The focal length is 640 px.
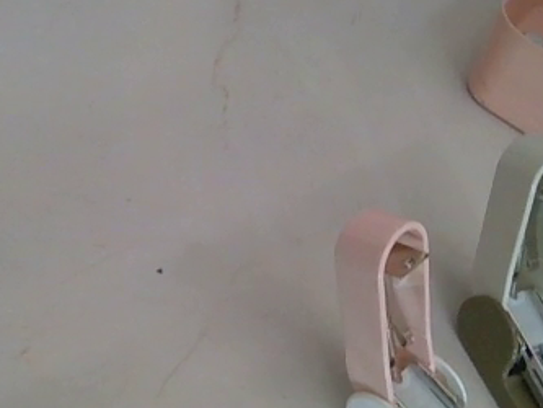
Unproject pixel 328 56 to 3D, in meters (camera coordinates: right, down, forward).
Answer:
(0.027, -0.071, 0.318)

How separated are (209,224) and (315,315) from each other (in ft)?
0.17

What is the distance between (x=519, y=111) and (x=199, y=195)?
0.16m

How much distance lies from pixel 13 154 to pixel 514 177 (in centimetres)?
17.5

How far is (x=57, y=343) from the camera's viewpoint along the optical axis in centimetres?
19.7

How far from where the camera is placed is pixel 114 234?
22.7cm

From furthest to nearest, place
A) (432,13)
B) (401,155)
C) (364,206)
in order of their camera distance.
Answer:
(432,13)
(401,155)
(364,206)

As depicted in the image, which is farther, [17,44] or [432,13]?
[432,13]

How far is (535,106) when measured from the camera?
0.30 meters

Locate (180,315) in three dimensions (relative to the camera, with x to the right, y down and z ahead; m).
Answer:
(-0.031, 0.038, 0.215)

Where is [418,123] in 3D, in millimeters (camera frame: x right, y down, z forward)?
(66, -37, 306)

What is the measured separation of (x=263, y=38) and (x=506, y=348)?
6.99 inches

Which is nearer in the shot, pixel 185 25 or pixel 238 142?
pixel 238 142

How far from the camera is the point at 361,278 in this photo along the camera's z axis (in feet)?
0.57

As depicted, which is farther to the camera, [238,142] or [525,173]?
[238,142]

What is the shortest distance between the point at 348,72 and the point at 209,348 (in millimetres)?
161

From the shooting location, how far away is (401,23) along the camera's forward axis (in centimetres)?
35.0

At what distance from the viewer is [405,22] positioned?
1.154 feet

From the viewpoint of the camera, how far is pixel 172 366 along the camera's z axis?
0.668 feet

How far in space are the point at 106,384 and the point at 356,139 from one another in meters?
0.15

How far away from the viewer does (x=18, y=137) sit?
0.24m

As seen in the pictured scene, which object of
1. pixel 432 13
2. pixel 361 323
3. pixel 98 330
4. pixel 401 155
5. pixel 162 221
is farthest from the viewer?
pixel 432 13

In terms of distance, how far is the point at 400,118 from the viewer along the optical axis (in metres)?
0.30
